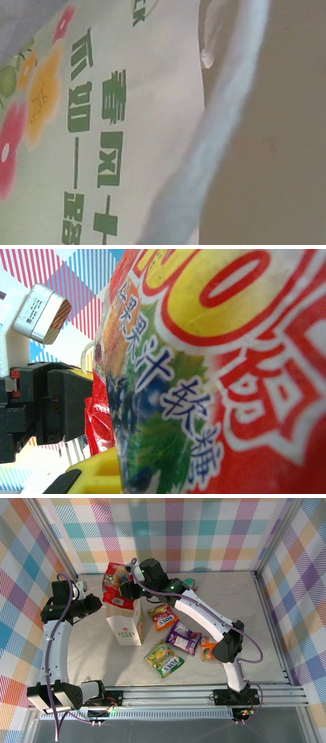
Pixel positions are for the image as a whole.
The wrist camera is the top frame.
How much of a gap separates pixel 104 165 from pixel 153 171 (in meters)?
0.029

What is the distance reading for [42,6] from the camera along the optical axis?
0.395 metres

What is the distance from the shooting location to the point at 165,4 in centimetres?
14.4

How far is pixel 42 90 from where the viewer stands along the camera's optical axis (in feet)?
0.744

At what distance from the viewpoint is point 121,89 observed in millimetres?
154

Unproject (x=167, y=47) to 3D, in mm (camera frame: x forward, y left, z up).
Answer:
(138, -1, 22)

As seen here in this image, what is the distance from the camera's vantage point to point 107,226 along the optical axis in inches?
5.48

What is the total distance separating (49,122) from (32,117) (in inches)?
1.08

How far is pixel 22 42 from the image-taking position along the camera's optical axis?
14.87 inches

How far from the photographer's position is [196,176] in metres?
0.120

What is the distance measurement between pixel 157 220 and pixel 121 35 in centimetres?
7.2

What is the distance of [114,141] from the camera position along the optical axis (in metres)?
0.149

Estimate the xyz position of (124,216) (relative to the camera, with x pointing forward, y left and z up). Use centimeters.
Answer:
(13.4, 1.2, -2.7)
